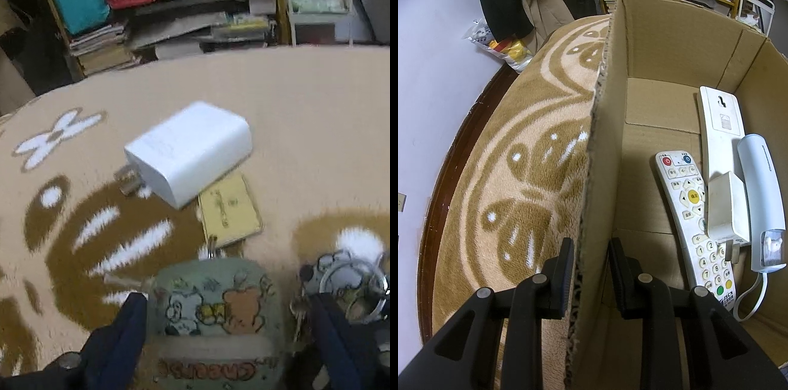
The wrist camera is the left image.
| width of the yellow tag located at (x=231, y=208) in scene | 3.0 centimeters |
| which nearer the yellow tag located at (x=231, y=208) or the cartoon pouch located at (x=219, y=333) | the cartoon pouch |
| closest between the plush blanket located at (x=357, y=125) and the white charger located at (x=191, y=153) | the white charger |
